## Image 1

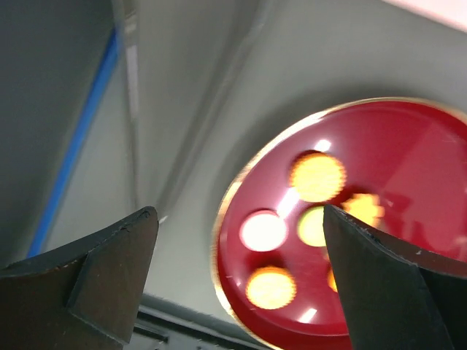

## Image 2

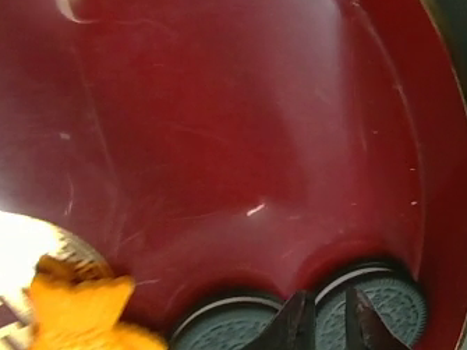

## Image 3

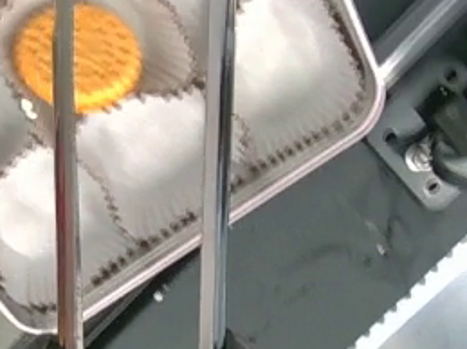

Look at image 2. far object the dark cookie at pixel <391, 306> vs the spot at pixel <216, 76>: The dark cookie at pixel <391, 306>
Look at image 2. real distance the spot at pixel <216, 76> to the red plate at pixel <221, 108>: 0.009 metres
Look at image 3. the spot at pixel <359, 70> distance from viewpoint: 0.306 metres
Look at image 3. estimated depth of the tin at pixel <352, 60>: 0.308 metres
